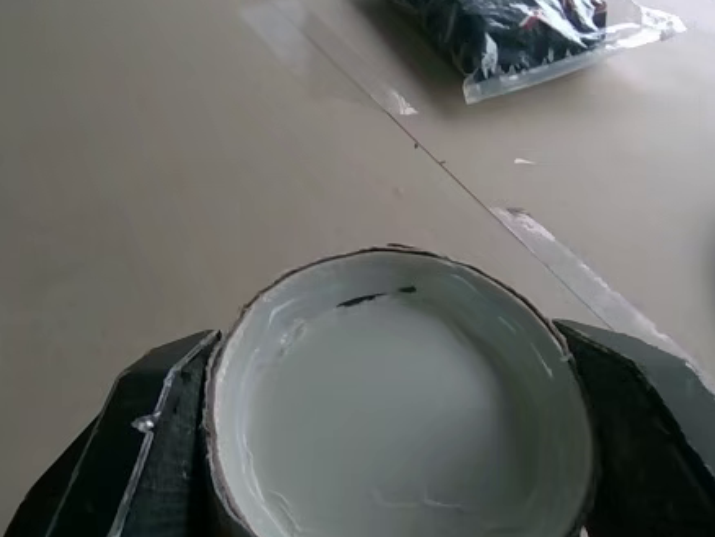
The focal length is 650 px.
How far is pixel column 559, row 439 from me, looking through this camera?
It's about 8.4 centimetres away.
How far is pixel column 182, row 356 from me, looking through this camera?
It's about 8.5 centimetres away.
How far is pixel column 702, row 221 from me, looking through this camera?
It's about 36.9 centimetres away.
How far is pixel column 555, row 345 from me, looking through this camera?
It's about 9.0 centimetres away.
